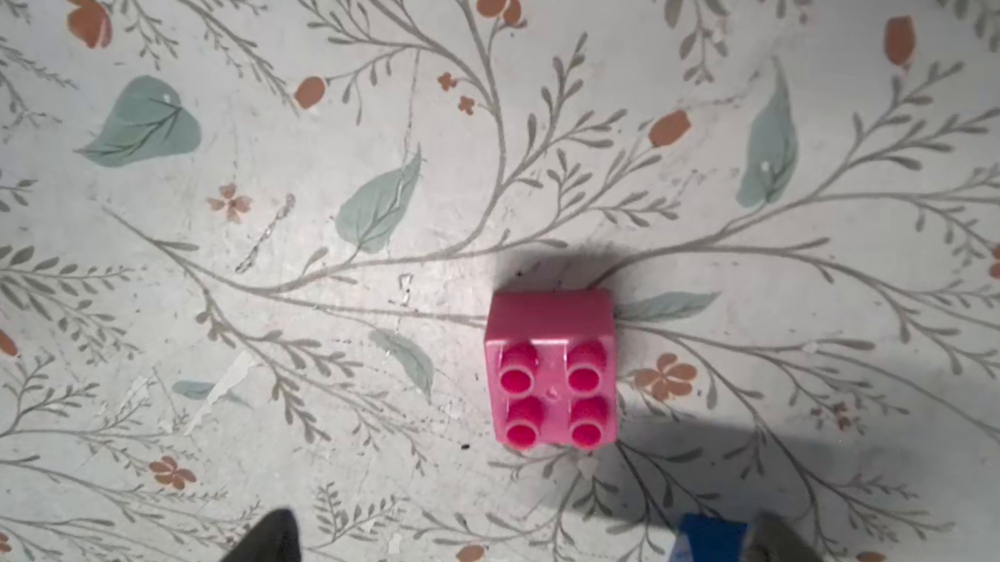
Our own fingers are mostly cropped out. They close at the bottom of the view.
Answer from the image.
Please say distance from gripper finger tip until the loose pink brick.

5.2 cm

